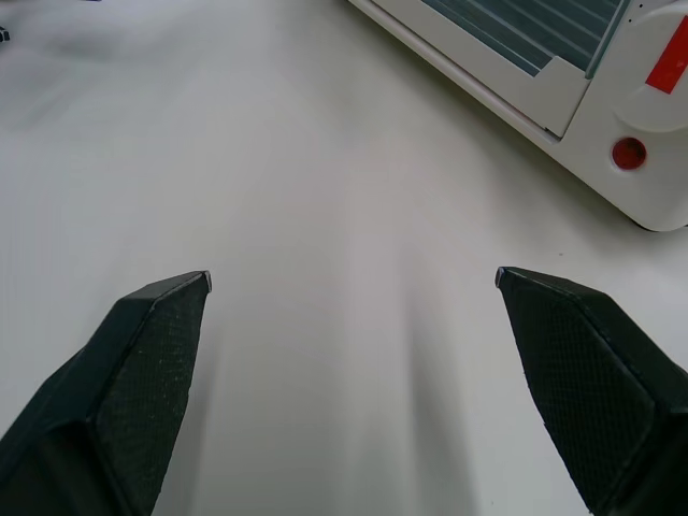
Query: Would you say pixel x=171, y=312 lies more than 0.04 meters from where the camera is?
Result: Yes.
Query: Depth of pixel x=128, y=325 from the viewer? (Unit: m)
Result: 0.068 meters.
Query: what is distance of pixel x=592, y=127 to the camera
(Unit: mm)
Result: 172 millimeters.
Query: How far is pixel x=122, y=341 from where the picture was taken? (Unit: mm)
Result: 65 millimeters.
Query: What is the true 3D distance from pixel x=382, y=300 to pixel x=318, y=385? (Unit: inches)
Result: 1.7 inches.
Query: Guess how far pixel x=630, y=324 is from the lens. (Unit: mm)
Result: 67 millimeters.
